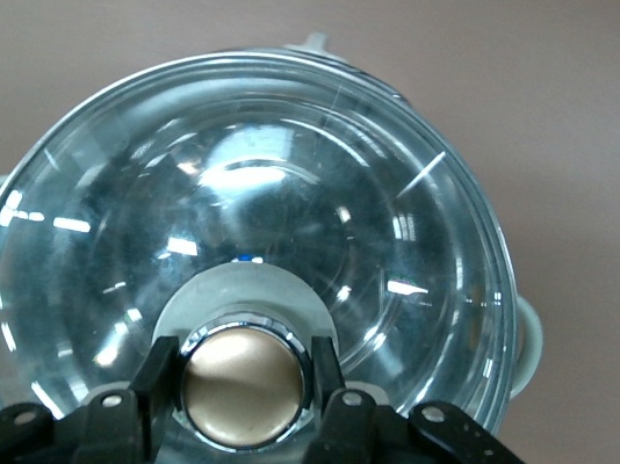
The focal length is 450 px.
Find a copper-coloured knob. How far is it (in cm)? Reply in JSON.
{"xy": [245, 390], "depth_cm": 14.1}
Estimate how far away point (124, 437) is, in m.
0.095
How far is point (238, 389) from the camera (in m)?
0.141
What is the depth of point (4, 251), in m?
0.196
